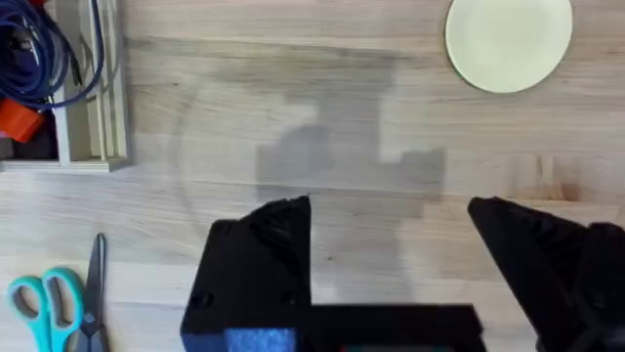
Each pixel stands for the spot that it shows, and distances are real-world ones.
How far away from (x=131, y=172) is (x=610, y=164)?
1.596ft

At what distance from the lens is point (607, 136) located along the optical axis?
35.3cm

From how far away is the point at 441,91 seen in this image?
34.8 cm

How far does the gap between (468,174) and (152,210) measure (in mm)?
328

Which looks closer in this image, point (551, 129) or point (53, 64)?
point (53, 64)

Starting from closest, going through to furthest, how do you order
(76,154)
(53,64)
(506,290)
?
1. (53,64)
2. (76,154)
3. (506,290)

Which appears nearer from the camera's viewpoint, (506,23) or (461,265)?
(506,23)

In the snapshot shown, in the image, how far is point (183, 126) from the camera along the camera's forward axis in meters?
0.357

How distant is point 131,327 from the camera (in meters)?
0.397

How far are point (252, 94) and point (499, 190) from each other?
0.879 ft

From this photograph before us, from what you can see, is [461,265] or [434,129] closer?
[434,129]

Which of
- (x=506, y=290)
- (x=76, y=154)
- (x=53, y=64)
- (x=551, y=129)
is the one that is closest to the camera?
(x=53, y=64)

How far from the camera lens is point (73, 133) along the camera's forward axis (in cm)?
32.8

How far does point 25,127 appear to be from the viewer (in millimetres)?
317

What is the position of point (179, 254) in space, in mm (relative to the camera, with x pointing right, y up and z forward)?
(-140, -80, 381)

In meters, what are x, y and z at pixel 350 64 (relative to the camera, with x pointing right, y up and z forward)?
(0.039, 0.112, 0.345)

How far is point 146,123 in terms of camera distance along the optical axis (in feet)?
1.171

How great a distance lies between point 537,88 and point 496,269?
0.617 ft

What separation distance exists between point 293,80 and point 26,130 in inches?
9.62

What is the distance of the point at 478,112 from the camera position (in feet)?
1.151

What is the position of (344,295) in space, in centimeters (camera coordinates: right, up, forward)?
(3.8, -12.6, 38.6)

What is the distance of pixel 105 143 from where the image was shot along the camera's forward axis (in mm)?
350

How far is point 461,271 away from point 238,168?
25.9 cm
